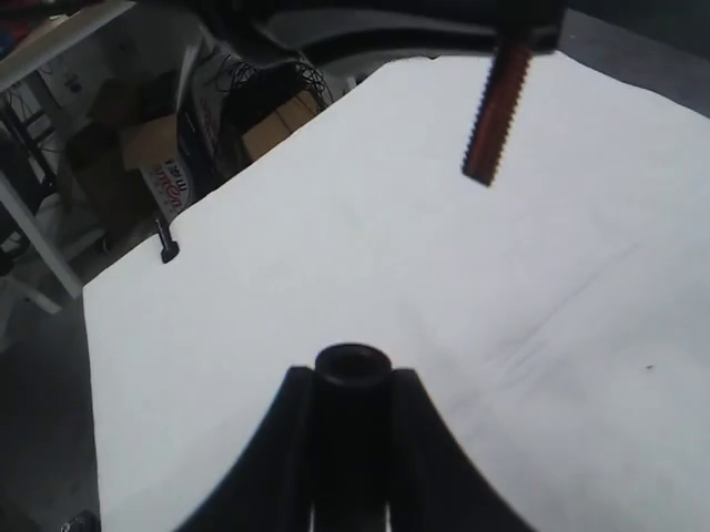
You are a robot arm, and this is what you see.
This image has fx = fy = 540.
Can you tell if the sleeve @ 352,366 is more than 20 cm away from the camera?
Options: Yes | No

No

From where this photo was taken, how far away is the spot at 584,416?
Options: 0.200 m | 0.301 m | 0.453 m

0.301 m

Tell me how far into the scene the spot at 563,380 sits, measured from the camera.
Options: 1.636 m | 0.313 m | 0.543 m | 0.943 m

0.313 m

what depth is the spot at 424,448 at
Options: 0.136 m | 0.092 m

0.092 m

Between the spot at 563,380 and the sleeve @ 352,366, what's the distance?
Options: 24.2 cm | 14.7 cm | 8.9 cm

24.2 cm

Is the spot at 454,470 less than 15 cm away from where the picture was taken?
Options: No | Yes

Yes

